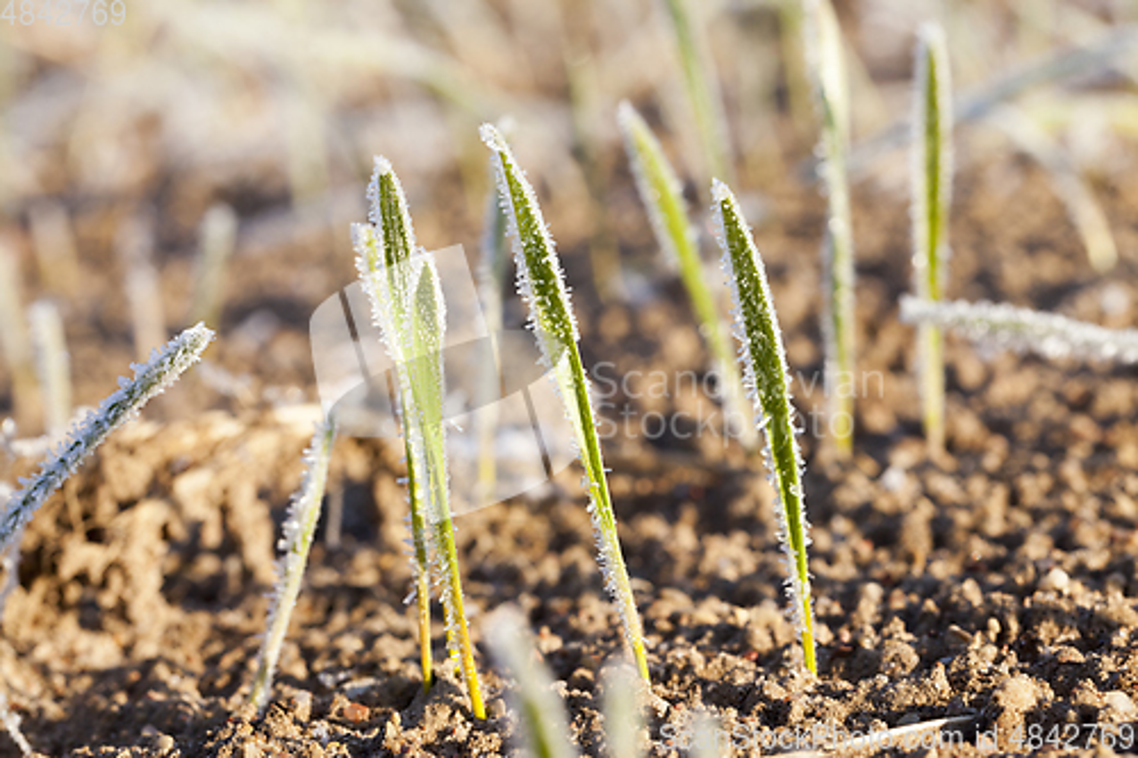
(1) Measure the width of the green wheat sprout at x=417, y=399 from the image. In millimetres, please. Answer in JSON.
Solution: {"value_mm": 5}
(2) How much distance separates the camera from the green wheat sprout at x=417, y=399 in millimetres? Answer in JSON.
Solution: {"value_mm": 167}
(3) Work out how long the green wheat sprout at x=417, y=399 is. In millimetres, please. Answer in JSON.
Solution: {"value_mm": 80}
